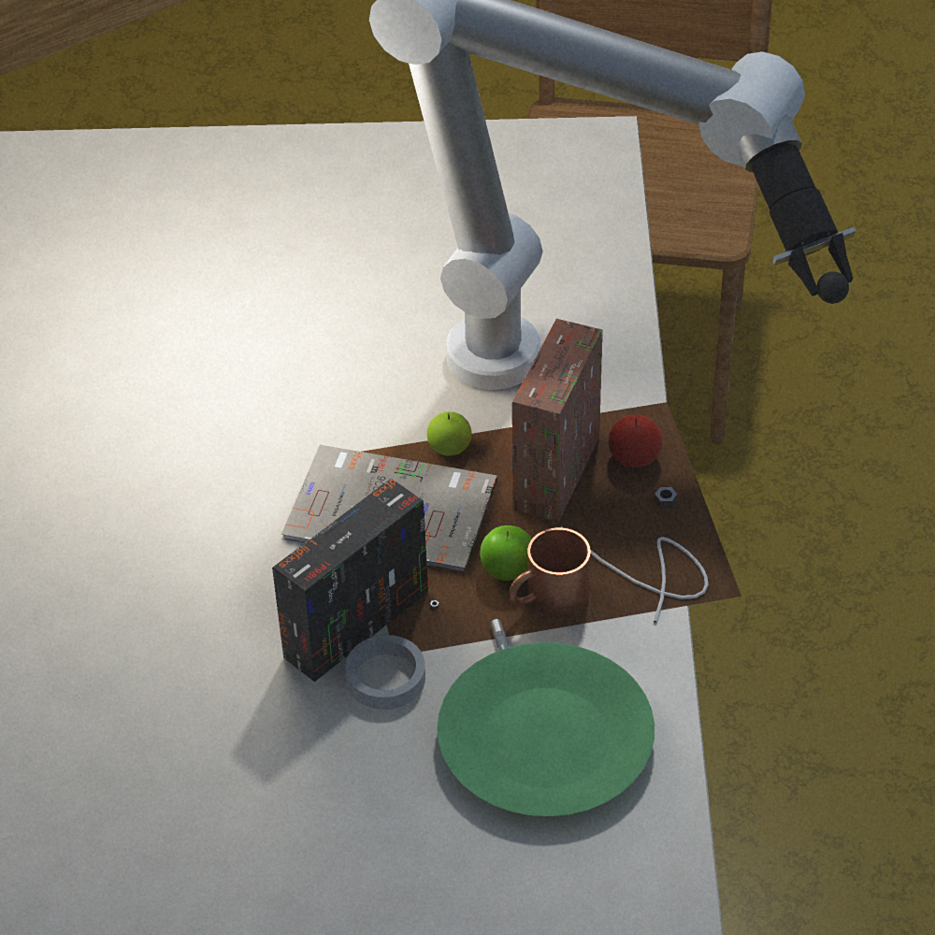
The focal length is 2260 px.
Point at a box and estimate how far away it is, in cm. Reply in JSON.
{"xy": [556, 419], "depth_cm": 283.2}
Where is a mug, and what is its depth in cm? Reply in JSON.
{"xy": [555, 573], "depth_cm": 279.9}
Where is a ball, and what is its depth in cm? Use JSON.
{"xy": [832, 287], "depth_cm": 278.4}
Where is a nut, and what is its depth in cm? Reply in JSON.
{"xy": [666, 501], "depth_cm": 297.2}
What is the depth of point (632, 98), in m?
2.835
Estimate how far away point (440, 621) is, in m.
2.855
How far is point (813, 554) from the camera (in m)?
4.035
